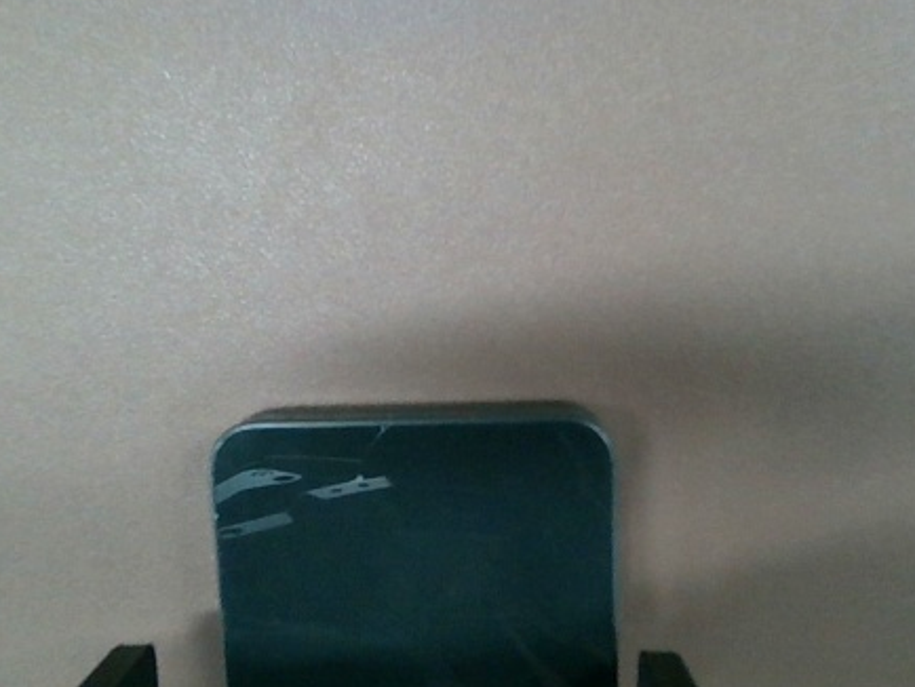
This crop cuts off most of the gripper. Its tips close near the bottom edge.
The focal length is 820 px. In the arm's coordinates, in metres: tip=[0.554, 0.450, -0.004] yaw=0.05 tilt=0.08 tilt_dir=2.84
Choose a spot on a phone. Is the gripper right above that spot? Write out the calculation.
Phone: pixel (414, 624)
Where the gripper would land: (404, 671)
Offset right in the image ≈ 0.005 m
Offset up in the image ≈ 0.016 m
Image right, in the arm's axes = (cos(yaw), sin(yaw)) = (cos(0.05), sin(0.05)) = (0.999, 0.050)
Image up, in the arm's axes = (-sin(yaw), cos(yaw)) = (-0.050, 0.999)
Move = offset right × image right + offset up × image up = 0.005 × (0.999, 0.050) + 0.016 × (-0.050, 0.999) = (0.004, 0.016) m
New position = tip + move = (0.554, 0.450) + (0.004, 0.016) = (0.558, 0.466) m
Length of the move = √(0.004² + 0.016²) = 0.016 m
Lined up (within 0.02 m)? 0.016 < 0.02, so yes
